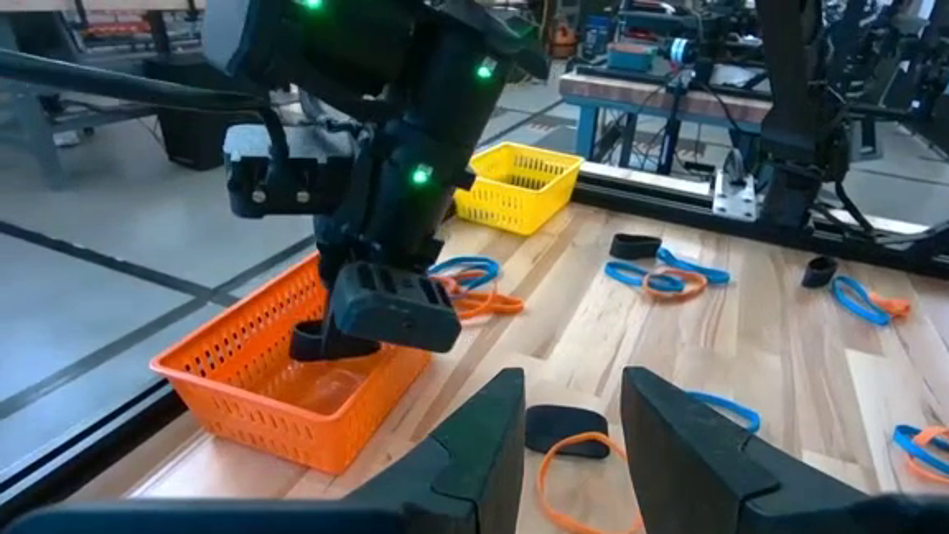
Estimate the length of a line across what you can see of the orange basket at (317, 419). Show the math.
True size ≈ 11.6 cm
Edge pixels: (225, 310), (370, 438)
Size in pixels = √((370 - 225)² + (438 - 310)²) = 193 px
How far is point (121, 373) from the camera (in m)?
1.579
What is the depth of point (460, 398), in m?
0.356
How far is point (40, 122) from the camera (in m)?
2.637
